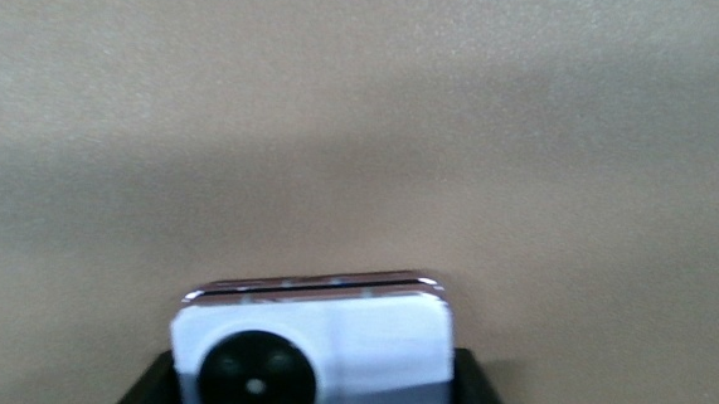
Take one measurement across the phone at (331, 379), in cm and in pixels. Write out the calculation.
Actual span: about 7.1 cm
Edges: (180, 383), (451, 377)
Span in the image = sqrt((451 - 180)^2 + (383 - 377)^2) = 271 px
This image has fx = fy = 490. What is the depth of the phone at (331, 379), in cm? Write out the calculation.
Distance from the camera = focal length * actual span / span in the image = 490 * 7.1 / 271 = 12.8 cm
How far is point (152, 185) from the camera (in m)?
0.135
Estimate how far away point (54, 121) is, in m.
0.132
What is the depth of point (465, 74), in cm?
12.9
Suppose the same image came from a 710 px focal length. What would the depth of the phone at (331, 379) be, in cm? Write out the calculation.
Distance from the camera = focal length * actual span / span in the image = 710 * 7.1 / 271 = 18.6 cm
